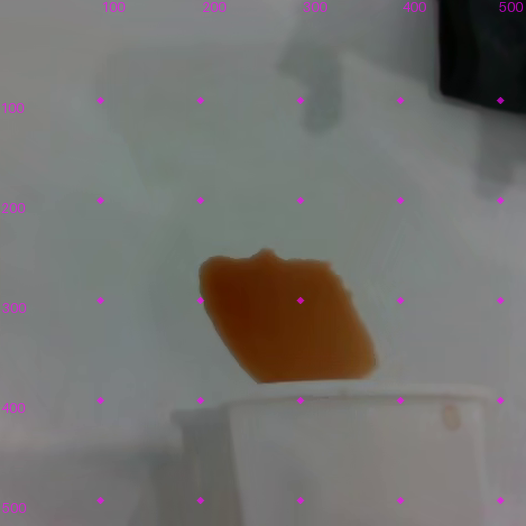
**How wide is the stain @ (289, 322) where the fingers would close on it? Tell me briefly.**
Best guess: 5.1 cm.

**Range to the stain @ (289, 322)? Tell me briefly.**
It's 23.5 cm away.

